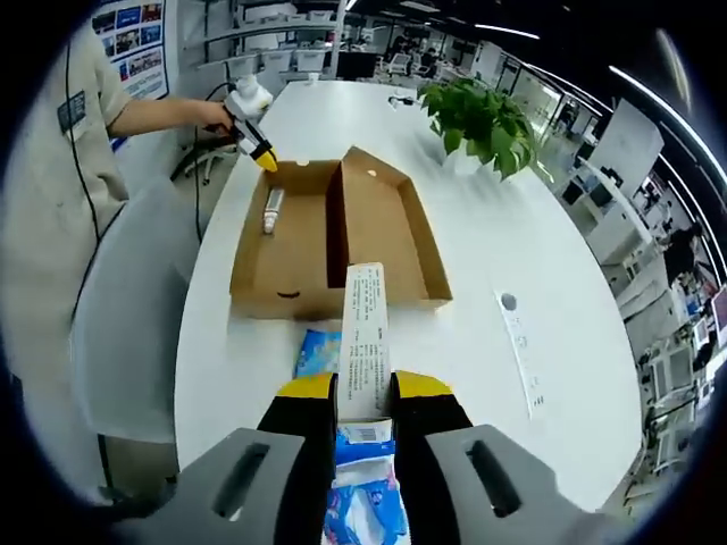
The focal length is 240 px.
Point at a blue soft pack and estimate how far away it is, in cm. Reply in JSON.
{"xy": [319, 353], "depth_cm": 28.1}
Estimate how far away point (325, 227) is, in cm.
44.8
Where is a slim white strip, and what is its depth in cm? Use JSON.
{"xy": [523, 341], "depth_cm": 36.5}
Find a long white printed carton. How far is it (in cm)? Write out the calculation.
Pixel: (365, 329)
Edge pixels: (341, 342), (387, 342)
Apparent size = 387 − 341 = 46 px
Physical size ≈ 2.5 cm
Depth = focal length × physical size / apparent size = 240 × 2.5 / 46 = 13.0 cm
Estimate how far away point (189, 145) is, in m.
1.351
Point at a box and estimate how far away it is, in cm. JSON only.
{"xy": [329, 232], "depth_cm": 44.3}
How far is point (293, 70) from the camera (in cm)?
159.8
